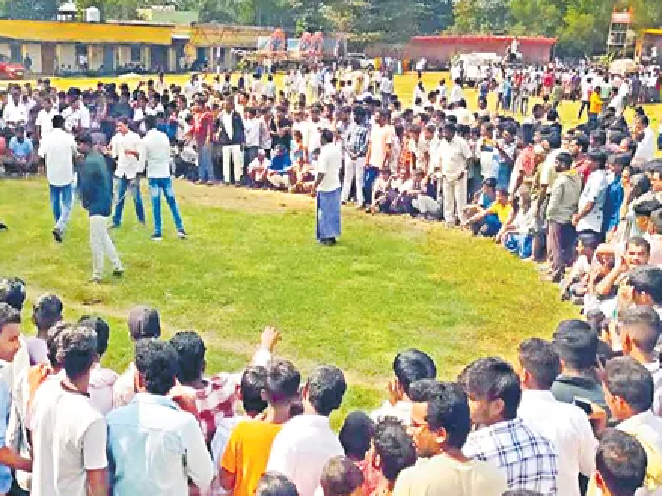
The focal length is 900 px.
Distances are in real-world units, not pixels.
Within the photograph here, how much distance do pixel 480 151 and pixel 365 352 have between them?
6674mm

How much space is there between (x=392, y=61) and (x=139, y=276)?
4607 centimetres

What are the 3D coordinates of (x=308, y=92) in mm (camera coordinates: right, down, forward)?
(-862, -5733, 33799)

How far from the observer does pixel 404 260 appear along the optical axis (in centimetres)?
1190

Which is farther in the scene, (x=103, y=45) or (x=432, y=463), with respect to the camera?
(x=103, y=45)

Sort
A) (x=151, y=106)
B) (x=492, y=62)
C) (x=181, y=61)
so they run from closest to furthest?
(x=151, y=106), (x=492, y=62), (x=181, y=61)

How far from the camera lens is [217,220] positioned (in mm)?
13713

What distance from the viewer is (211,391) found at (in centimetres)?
440

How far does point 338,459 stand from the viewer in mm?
3503

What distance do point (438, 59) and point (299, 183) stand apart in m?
50.9

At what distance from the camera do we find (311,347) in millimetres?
8370

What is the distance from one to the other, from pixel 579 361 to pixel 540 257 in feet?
25.0

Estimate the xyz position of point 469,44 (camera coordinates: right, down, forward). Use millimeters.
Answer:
(9292, -13757, 63251)

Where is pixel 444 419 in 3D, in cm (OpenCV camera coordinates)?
(41, 62, 330)

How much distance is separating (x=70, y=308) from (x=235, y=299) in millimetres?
1768

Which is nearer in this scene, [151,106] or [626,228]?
[626,228]

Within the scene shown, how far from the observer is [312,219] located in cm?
1424

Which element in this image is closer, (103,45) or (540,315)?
(540,315)

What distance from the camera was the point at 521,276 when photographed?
1138 cm

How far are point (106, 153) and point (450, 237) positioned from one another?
513 cm

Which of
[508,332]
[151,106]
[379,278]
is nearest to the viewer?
[508,332]

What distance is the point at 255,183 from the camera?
17119mm

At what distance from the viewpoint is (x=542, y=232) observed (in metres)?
12.0
